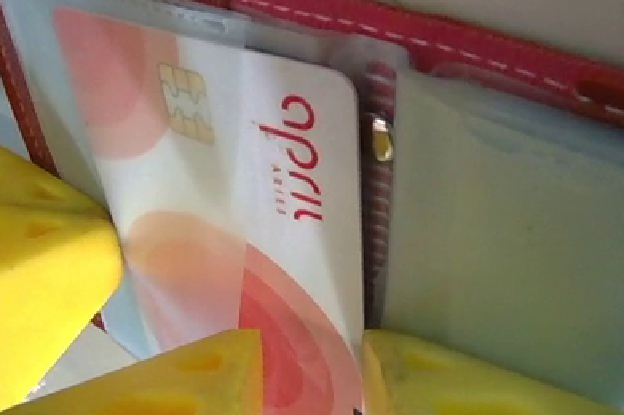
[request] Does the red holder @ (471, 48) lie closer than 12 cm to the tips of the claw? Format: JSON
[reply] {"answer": true}
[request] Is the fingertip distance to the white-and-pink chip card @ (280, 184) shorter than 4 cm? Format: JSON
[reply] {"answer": true}
